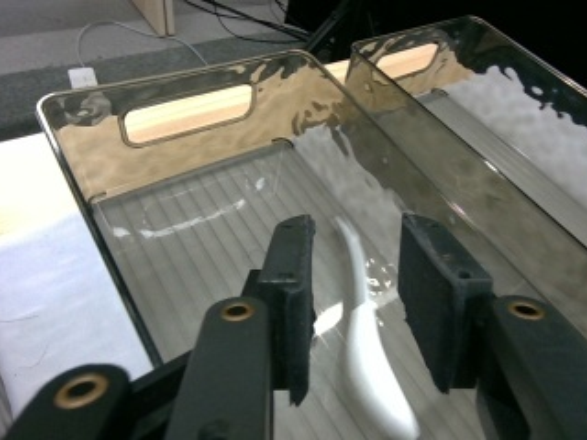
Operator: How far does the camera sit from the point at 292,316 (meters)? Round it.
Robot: approx. 0.08 m
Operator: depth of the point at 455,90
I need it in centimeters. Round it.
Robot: approx. 38 cm
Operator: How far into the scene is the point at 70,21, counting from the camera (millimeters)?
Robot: approx. 1486 mm
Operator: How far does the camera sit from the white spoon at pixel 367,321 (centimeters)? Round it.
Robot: approx. 22 cm
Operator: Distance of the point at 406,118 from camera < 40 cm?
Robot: yes
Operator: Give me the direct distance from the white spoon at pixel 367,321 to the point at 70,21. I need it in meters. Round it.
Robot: approx. 1.71 m
